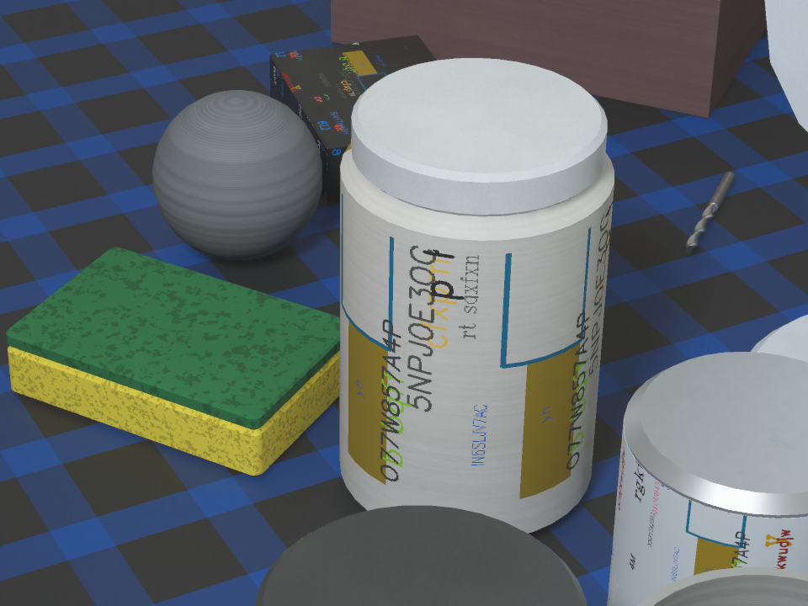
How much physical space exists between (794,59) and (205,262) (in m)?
0.29

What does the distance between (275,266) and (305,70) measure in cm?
12.1

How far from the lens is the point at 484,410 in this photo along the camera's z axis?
69.3 cm

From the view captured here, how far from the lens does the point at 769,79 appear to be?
40.01 inches

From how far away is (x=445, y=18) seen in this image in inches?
39.72

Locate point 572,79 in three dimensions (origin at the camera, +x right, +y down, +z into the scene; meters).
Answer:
(0.076, -0.101, 0.999)

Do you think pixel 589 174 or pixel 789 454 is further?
pixel 589 174

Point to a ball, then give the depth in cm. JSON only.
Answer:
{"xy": [237, 175], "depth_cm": 83.3}

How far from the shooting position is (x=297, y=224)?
0.85 meters

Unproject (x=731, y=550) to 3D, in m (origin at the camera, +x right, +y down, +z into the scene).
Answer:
(0.087, 0.065, 0.584)

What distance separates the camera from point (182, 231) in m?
0.85

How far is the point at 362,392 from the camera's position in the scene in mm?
712

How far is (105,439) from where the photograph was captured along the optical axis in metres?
0.78

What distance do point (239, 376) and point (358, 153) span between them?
11.9cm

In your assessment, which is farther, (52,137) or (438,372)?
(52,137)

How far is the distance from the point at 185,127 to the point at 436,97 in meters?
0.18

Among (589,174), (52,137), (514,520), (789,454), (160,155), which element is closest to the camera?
(789,454)

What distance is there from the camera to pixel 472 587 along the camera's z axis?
52.2 centimetres
